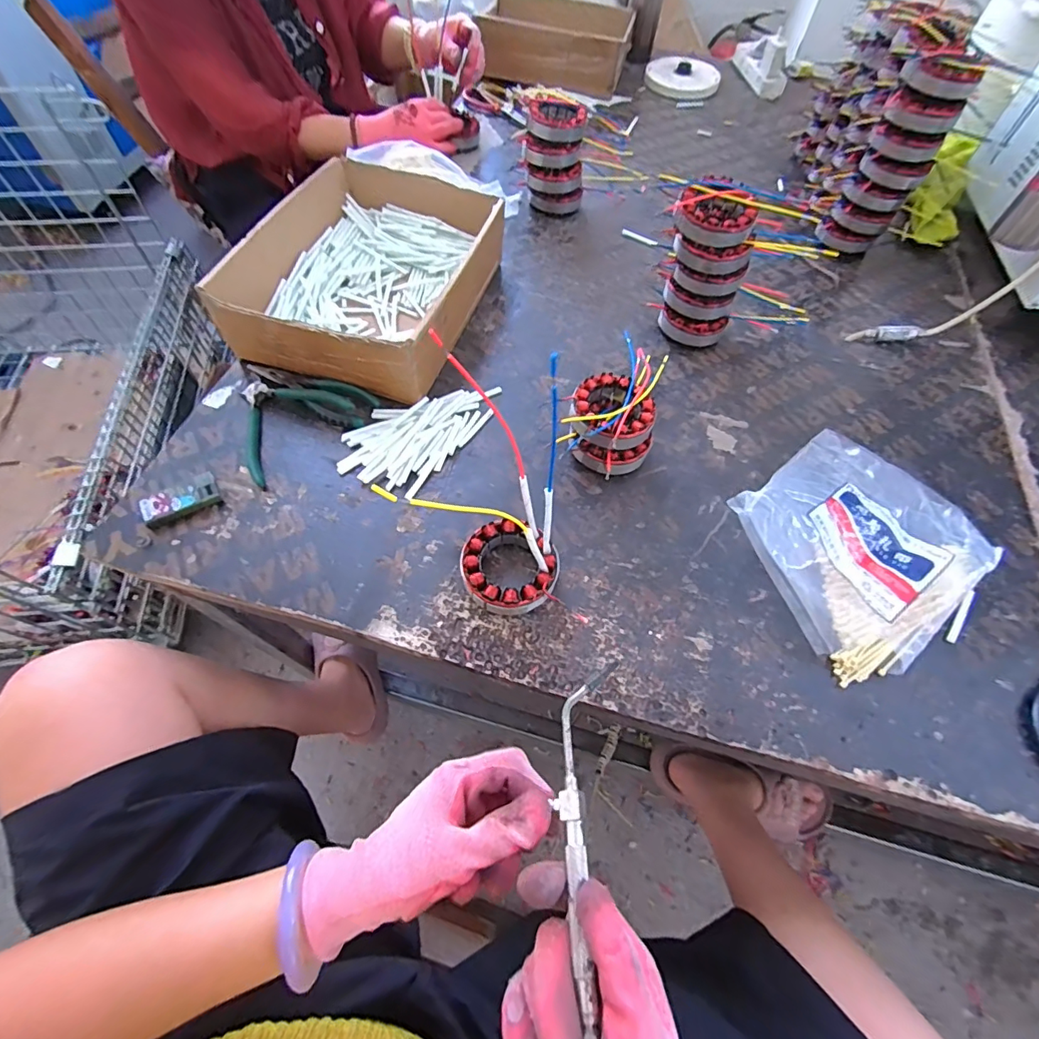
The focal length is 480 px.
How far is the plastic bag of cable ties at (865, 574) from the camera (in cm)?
46.3
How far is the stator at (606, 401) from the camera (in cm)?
49.7
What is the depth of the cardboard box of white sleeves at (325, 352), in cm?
61.0
